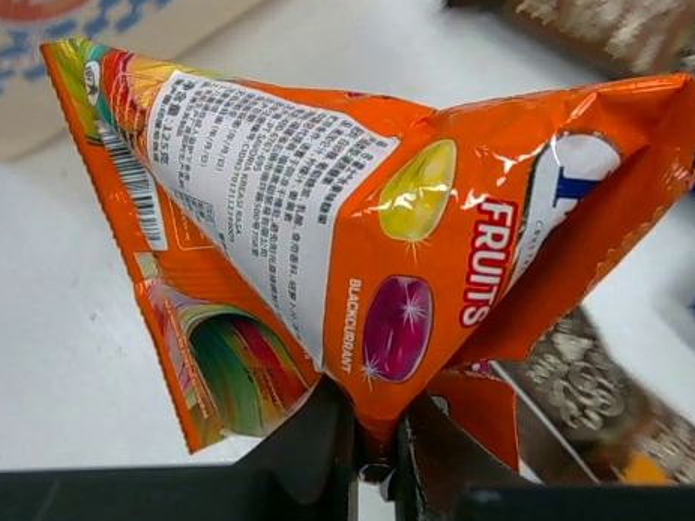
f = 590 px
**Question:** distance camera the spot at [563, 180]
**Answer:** 0.084 m

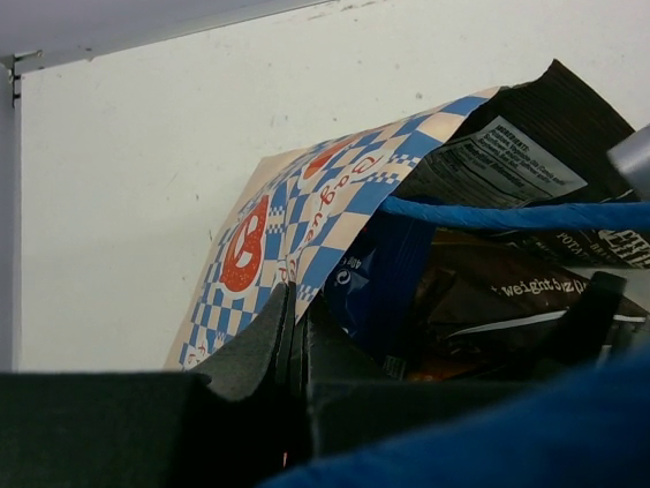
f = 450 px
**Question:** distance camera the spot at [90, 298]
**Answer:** 0.462 m

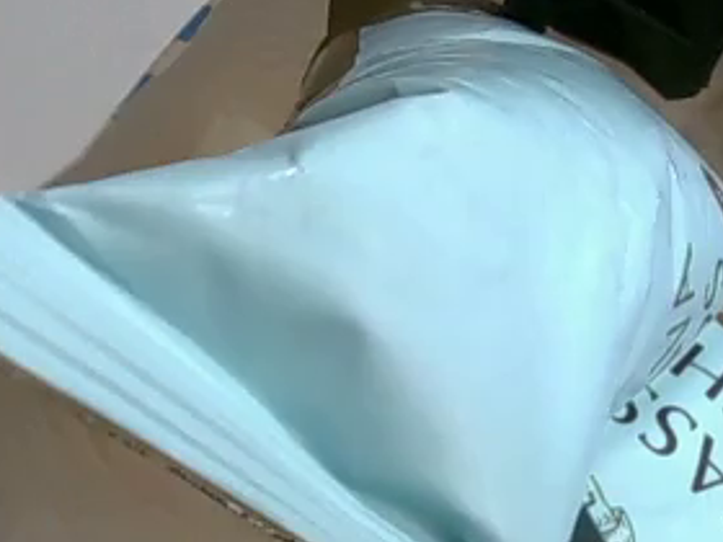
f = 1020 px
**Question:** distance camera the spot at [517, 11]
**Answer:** 0.267 m

